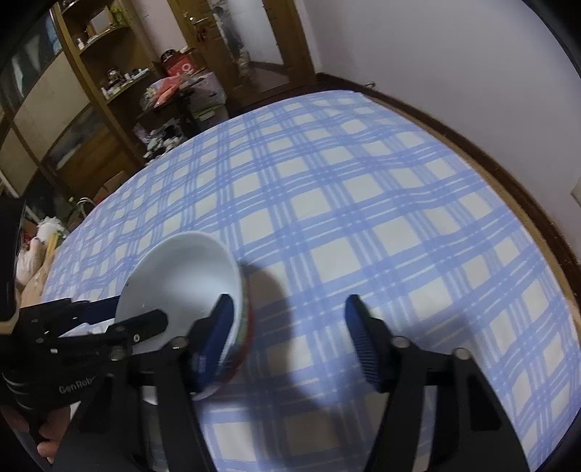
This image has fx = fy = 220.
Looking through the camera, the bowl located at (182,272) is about 15.0 cm away.
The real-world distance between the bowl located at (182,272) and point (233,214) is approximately 8.0 cm.
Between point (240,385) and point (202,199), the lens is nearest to point (240,385).
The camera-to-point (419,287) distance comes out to 12.8 cm.
